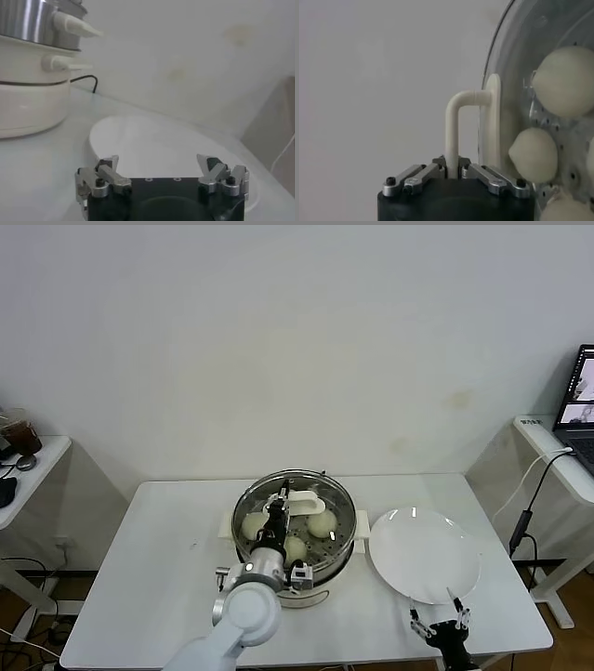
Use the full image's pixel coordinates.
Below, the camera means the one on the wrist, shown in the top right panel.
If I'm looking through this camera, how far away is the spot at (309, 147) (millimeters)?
469mm
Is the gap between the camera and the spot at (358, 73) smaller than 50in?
yep
